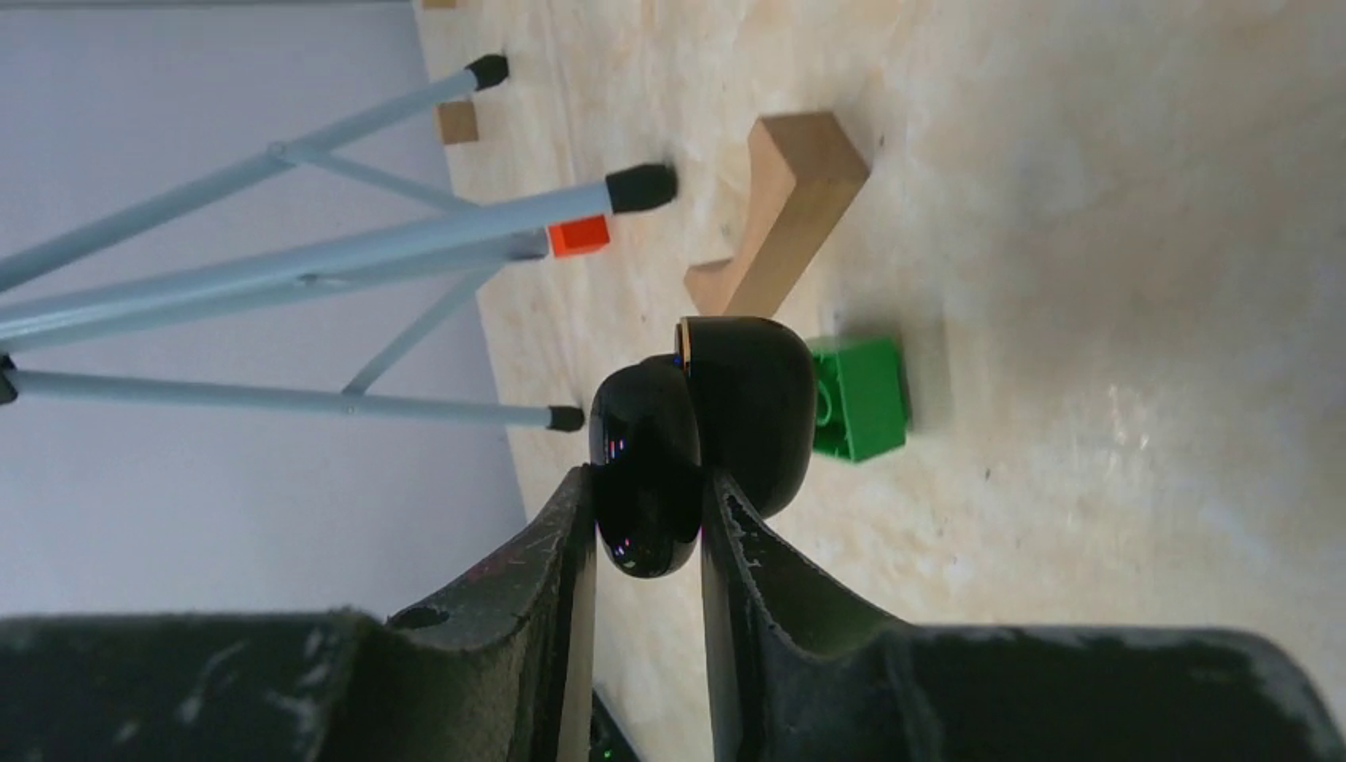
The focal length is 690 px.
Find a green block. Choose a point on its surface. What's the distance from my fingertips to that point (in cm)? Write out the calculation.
Where the fingertips would meet: at (655, 480), depth: about 14.9 cm
Green block: at (857, 364), depth: about 18.5 cm
Ahead = object depth - fingertip depth = 18.5 - 14.9 = 3.6 cm
Right of the fingertips: about 5.3 cm
Down from the fingertips: about -2.6 cm
Total distance = sqrt(ahead^2 + right^2 + down^2) = sqrt(3.6^2 + 5.3^2 + (-2.6)^2) = 6.9 cm
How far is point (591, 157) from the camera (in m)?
0.363
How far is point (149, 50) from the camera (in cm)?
63.3
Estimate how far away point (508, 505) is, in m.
0.865
